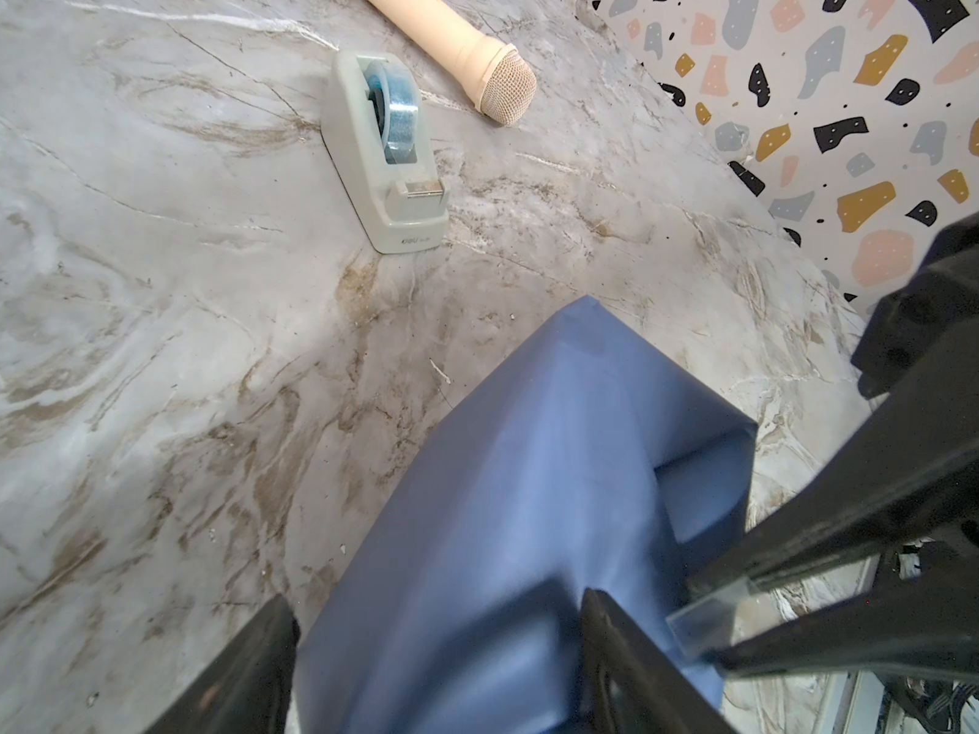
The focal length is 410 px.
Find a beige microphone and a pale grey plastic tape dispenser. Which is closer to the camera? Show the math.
Beige microphone: at (486, 65), depth ≈ 32.8 cm
Pale grey plastic tape dispenser: at (375, 136), depth ≈ 25.6 cm
Depths: 25.6 < 32.8
Closer to the camera: pale grey plastic tape dispenser
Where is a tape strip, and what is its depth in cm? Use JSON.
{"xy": [388, 77], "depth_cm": 24.7}
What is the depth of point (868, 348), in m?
0.11
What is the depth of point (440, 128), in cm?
34.0
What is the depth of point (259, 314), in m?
0.23
